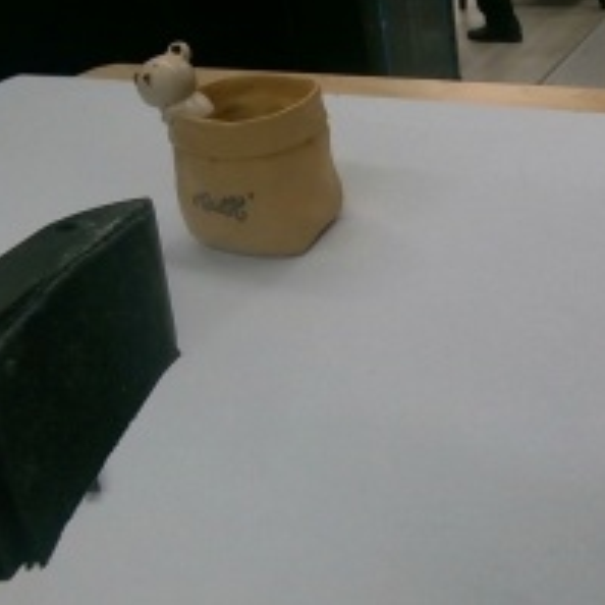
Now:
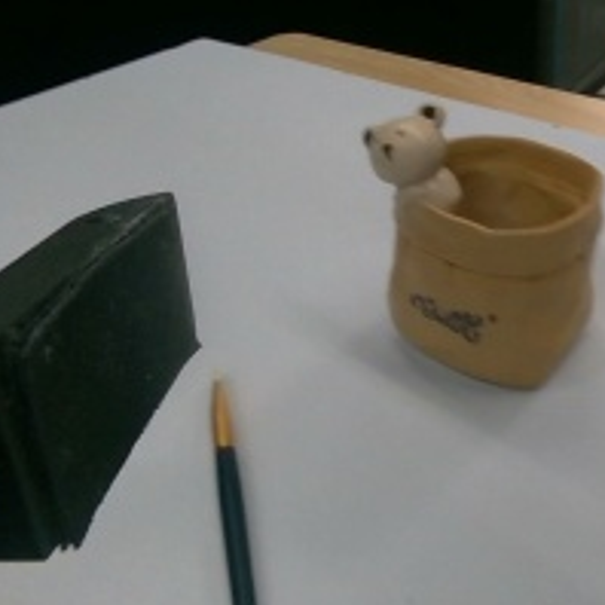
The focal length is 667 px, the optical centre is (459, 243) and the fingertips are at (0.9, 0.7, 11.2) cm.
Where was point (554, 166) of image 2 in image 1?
[290, 87]
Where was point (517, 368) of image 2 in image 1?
[280, 236]
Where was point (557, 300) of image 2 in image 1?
[298, 176]
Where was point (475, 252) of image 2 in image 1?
[225, 143]
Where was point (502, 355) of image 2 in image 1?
[266, 226]
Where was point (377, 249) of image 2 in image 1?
[168, 175]
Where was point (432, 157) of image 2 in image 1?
[182, 80]
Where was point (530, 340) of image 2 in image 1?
[282, 210]
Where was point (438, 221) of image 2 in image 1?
[194, 126]
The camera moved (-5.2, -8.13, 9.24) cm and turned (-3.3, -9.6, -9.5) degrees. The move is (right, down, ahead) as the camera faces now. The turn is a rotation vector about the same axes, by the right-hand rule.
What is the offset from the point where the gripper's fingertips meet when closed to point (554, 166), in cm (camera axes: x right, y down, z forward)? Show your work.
In image 1: (290, 87)
Lens distortion: small
With the camera's turn undone = (290, 87) rotated by (3.3, 9.6, 9.5) degrees = (434, 34)
Shift in y = 34 − 166 = -132 px
Pixels from centre = 34 − 243 = -209 px
Depth = (focal length × move down − pixels from centre × move ahead) ÷ shift = (667 × (-8.13) − (-209) × 9.24) ÷ (-132) = (-5422.71 − (-1931.16)) ÷ (-132) = -3491.55 ÷ (-132) = 26.5 cm
Right of the camera = (x − centre x) × depth ÷ focal length = (554 − 459) × 26.5 ÷ 667 = 3.8 cm
Down from the camera = (y − centre y) × depth ÷ focal length = (166 − 243) × 26.5 ÷ 667 = -3.1 cm
Offset = (right, down, depth) − fingertips = (3.8, -3.1, 26.5) − (0.9, 0.7, 11.2) = (2.9, -3.8, 15.3) cm
Is that point where the fingertips would close? no
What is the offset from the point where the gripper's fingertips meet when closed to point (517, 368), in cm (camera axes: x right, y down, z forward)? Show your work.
In image 1: (280, 236)
Lens distortion: small
With the camera's turn undone = (280, 236) rotated by (3.3, 9.6, 9.5) degrees = (401, 179)
Shift in y = 179 − 368 = -189 px
Pixels from centre = 179 − 243 = -64 px
Depth = (focal length × move down − pixels from centre × move ahead) ÷ shift = (667 × (-8.13) − (-64) × 9.24) ÷ (-189) = (-5422.71 − (-591.36)) ÷ (-189) = -4831.35 ÷ (-189) = 25.6 cm
Right of the camera = (x − centre x) × depth ÷ focal length = (517 − 459) × 25.6 ÷ 667 = 2.2 cm
Down from the camera = (y − centre y) × depth ÷ focal length = (368 − 243) × 25.6 ÷ 667 = 4.8 cm
Offset = (right, down, depth) − fingertips = (2.2, 4.8, 25.6) − (0.9, 0.7, 11.2) = (1.3, 4.1, 14.4) cm
Is that point where the fingertips would close? no
